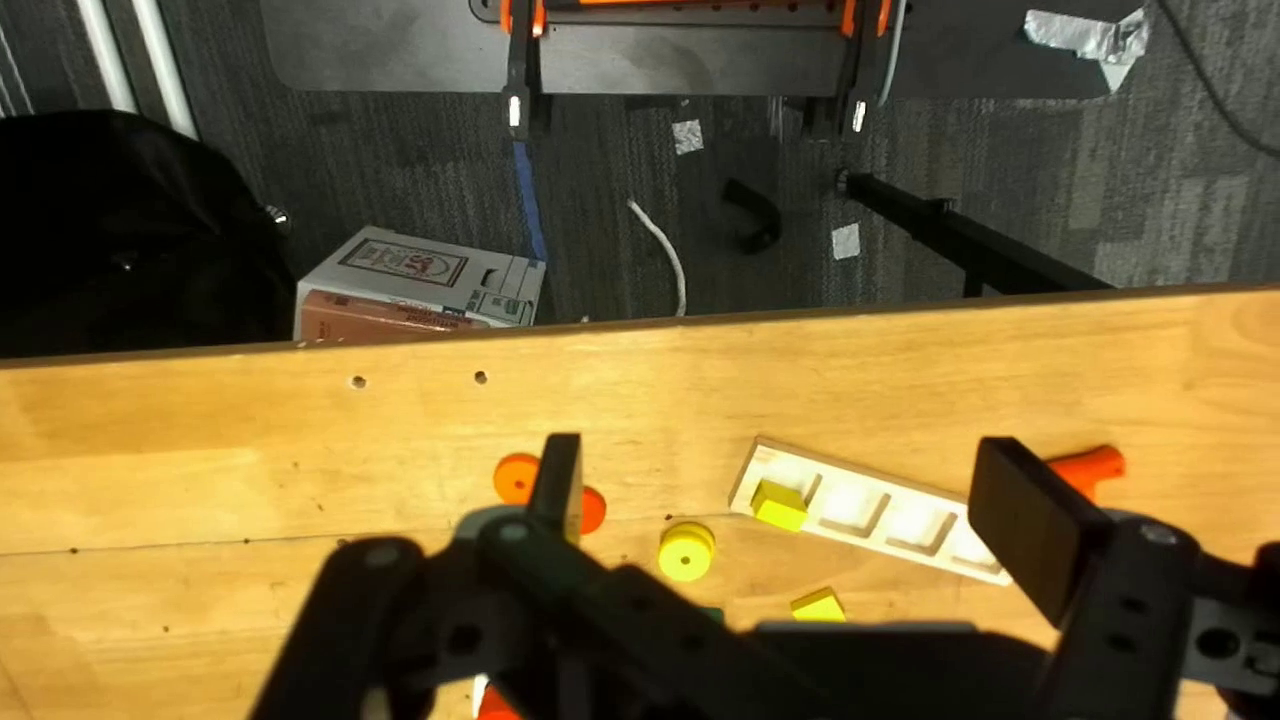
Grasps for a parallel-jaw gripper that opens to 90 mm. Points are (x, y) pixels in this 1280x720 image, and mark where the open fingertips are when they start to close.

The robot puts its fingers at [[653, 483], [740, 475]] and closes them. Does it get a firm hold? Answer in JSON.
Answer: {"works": false, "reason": "misses"}

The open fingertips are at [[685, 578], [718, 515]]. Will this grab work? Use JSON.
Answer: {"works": true}

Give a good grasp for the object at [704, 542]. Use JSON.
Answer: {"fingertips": [[644, 544], [727, 538]]}

